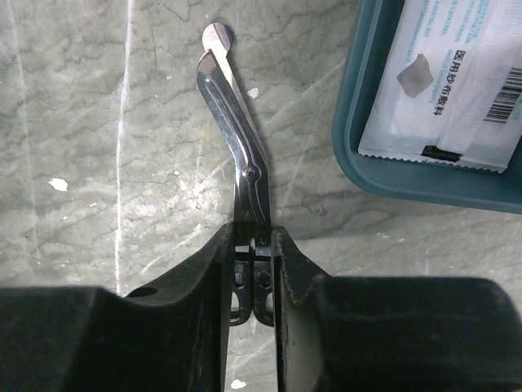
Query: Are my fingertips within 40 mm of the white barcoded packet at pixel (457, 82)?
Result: no
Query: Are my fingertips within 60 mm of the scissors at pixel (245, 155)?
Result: yes
